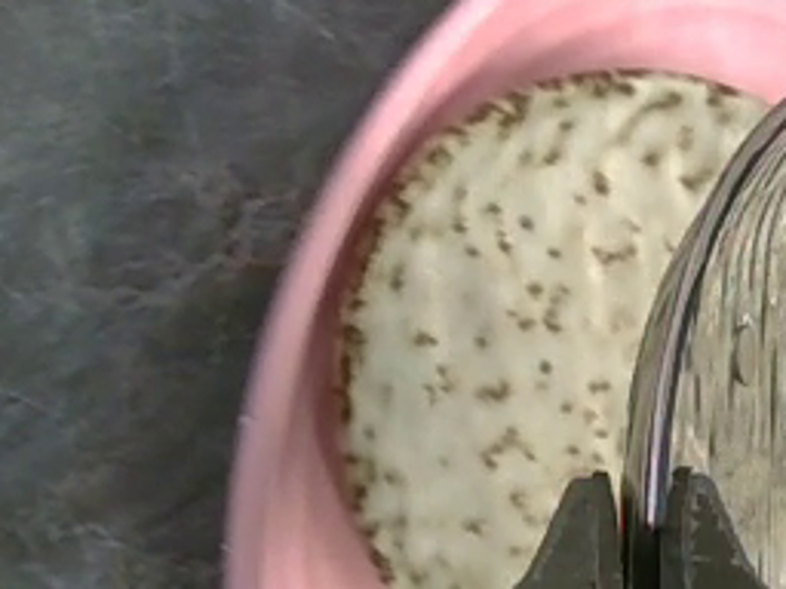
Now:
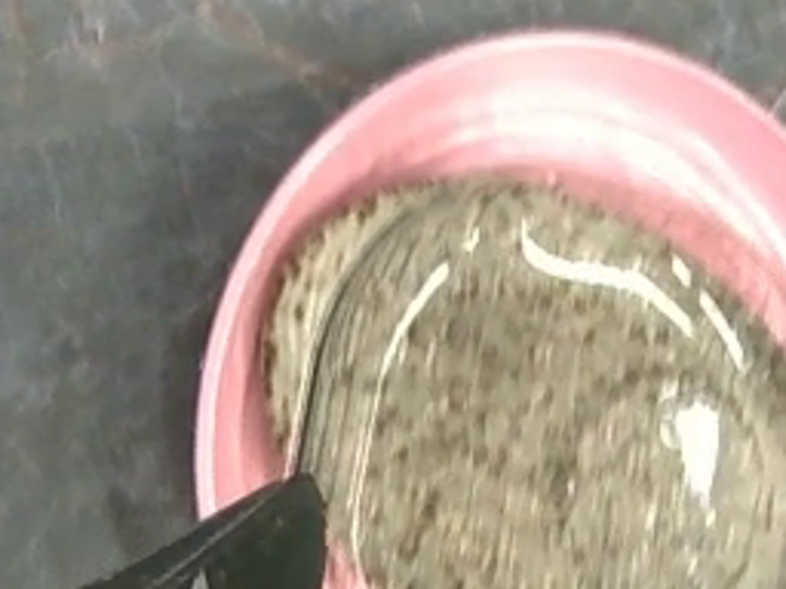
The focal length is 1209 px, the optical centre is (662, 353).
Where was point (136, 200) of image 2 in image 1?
[88, 87]
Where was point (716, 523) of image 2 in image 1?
out of view
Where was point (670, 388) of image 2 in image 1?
out of view
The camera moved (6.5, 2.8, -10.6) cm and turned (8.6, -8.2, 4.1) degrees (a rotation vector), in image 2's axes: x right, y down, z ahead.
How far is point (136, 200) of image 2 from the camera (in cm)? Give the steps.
Same point in image 1: (88, 87)
Lens distortion: small
With the camera's turn undone = (88, 87) rotated by (-8.6, 8.2, -4.1) degrees = (286, 314)
Shift in x = 286 − 136 = 150 px
Pixels from centre = 286 − 662 = -376 px
Depth = (focal length × move right − pixels from centre × move ahead) ÷ shift = (1209 × 6.5 − (-376) × (-10.6)) ÷ 150 = (7858.5 − 3985.6) ÷ 150 = 3872.9 ÷ 150 = 25.8 cm
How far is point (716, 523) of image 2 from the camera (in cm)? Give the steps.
Same point in image 1: out of view, so can't triangulate
Depth ≈ 33.0 cm
